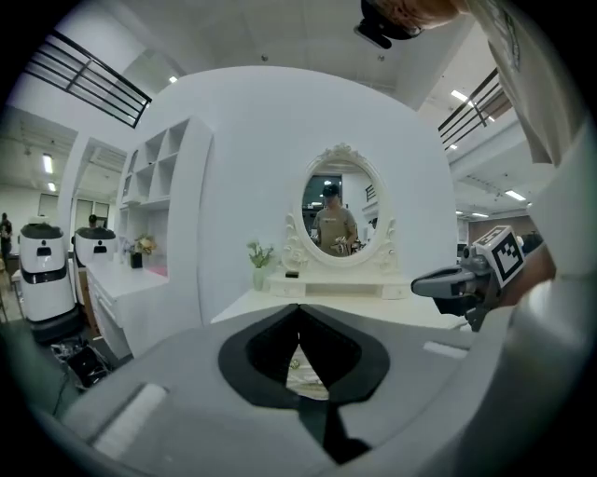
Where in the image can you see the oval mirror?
(340,210)

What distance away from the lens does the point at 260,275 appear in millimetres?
722

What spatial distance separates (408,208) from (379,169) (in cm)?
30.6

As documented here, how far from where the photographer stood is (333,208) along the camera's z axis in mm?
807

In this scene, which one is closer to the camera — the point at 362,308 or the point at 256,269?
the point at 362,308

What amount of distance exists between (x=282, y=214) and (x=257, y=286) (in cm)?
43.4

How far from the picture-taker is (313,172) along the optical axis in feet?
2.59

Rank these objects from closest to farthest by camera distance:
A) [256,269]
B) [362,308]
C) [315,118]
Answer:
1. [362,308]
2. [256,269]
3. [315,118]

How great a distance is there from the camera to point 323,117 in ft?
2.66

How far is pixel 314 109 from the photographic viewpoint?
819 millimetres

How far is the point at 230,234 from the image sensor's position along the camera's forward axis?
87.9 cm

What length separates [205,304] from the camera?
2.982ft

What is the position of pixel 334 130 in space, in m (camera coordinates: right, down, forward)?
(0.244, -0.724, 0.800)

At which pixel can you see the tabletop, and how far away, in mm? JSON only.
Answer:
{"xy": [373, 306], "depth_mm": 561}

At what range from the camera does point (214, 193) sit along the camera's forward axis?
90.8 centimetres

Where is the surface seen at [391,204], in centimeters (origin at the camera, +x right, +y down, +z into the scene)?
(55.6, -20.0, 74.1)

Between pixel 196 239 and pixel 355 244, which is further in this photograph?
pixel 196 239

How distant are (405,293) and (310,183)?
0.81m

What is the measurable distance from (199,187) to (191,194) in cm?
9.3
